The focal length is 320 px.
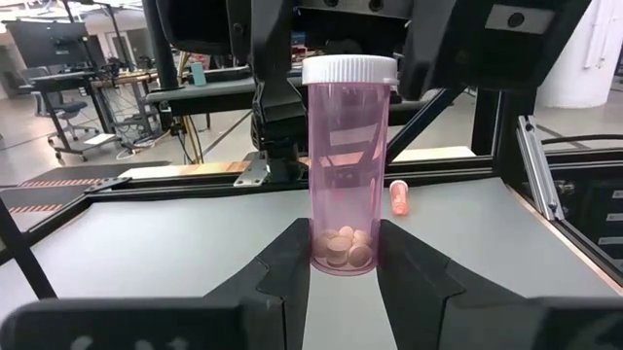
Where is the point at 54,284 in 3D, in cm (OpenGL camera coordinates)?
(-30.7, -12.6, -36.7)

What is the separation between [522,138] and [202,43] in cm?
45.4

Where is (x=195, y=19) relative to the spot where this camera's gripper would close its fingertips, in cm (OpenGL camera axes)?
(-7.0, 9.9, -4.8)

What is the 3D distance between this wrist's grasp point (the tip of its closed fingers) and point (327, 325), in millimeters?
203

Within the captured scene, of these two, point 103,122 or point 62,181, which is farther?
point 103,122

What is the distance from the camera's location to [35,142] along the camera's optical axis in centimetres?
425.6

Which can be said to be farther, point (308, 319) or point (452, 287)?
point (308, 319)

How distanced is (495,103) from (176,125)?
798mm

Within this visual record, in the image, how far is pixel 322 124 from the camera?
9.0 cm

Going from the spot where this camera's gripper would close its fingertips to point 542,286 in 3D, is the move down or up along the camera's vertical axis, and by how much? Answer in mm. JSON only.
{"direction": "down", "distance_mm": 83}

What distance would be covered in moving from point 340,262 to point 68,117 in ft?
16.047

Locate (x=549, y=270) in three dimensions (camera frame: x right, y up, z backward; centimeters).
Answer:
(23.3, -9.2, -30.9)

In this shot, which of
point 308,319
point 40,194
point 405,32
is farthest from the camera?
point 40,194

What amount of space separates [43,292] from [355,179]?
0.846 feet

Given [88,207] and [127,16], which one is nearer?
[88,207]

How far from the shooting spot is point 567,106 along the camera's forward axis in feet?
10.880

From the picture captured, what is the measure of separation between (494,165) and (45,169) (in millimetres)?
4191

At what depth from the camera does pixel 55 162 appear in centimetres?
346.5

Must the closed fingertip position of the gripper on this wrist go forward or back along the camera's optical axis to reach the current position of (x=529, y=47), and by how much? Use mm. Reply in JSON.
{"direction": "forward", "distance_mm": 26}

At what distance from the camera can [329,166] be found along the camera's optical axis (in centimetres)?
9.2

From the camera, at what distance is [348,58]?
0.083m

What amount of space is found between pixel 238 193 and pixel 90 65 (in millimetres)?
4113

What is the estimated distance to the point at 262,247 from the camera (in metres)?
0.394

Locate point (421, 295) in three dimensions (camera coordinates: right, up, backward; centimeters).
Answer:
(2.3, -2.6, -6.8)

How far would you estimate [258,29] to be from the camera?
85 mm

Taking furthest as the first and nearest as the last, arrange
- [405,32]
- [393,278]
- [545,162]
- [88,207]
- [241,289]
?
[88,207] → [545,162] → [405,32] → [393,278] → [241,289]

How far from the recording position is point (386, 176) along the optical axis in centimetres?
51.5
